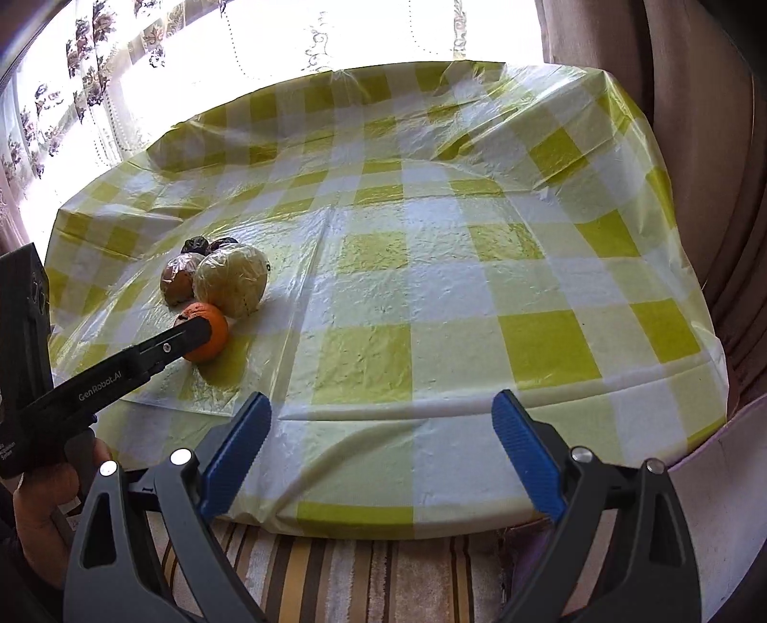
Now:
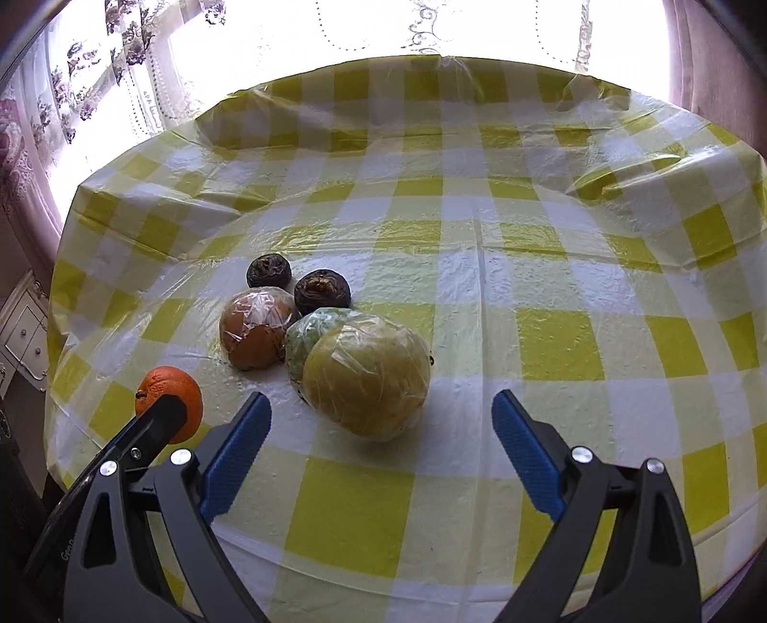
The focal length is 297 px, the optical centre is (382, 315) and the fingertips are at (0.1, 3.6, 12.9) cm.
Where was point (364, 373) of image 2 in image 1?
[218, 266]
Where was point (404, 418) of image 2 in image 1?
[244, 293]
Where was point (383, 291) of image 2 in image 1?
[261, 243]
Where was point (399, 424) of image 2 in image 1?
[242, 297]
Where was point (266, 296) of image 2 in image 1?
[187, 256]
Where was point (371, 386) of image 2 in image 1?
[222, 271]
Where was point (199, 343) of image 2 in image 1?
[149, 302]
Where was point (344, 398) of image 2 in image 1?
[209, 282]
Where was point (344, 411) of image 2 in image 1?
[210, 290]
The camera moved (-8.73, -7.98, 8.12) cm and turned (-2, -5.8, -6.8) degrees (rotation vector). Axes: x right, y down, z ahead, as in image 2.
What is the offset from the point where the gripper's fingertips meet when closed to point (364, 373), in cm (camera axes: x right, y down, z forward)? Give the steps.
Match in image 1: (218, 266)
Lens distortion: too large to triangulate
Depth by eye ≈ 12.1 cm
Right of the camera = (x - centre x) * depth / focal length = (364 - 382) * 12.1 / 297 = -0.7 cm
Down from the camera = (y - centre y) * depth / focal length = (373 - 315) * 12.1 / 297 = 2.4 cm
Offset = (right, down, depth) - fingertips = (-0.7, 2.4, 12.1) - (0.1, 3.6, 12.9) = (-0.8, -1.2, -0.8) cm
Between the fingers? maybe
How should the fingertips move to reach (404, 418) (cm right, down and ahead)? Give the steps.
Match in image 1: (244, 293)
Lens distortion: small
With the camera's turn undone = (244, 293) rotated by (2, 5.8, 6.8) degrees = (282, 270)
Disparity in y = 270 - 418 = -148 px
Pixels from centre = 270 - 315 = -45 px
Depth = (focal length * move down - pixels from centre * move ahead) / disparity = (297 * (-7.98) - (-45) * 8.12) / (-148) = (-2370.06 - (-365.4)) / (-148) = -2004.66 / (-148) = 13.5 cm
Right of the camera ≈ 1.1 cm
Down from the camera ≈ 4.9 cm
Offset = (right, down, depth) - fingertips = (1.1, 4.9, 13.5) - (0.1, 3.6, 12.9) = (1.0, 1.3, 0.6) cm
Between the fingers? maybe
